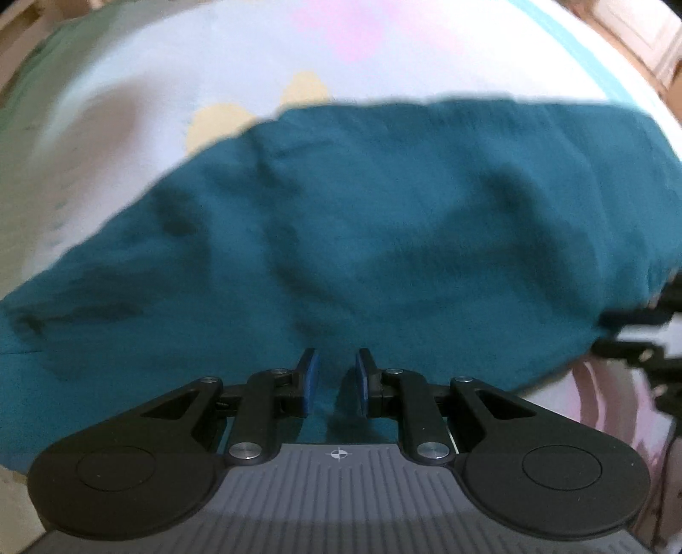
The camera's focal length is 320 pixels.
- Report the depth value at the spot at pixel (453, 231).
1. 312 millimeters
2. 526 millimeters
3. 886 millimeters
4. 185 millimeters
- 4
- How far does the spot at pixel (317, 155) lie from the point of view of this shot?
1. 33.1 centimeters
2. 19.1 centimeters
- 2
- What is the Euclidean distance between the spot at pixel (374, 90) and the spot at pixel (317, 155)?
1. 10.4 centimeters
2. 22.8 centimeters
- 1
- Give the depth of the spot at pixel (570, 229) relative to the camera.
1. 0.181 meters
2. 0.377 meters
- 1
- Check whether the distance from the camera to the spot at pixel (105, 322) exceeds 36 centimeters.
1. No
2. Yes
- 1
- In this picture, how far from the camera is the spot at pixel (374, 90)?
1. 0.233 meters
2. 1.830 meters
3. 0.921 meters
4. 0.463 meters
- 1
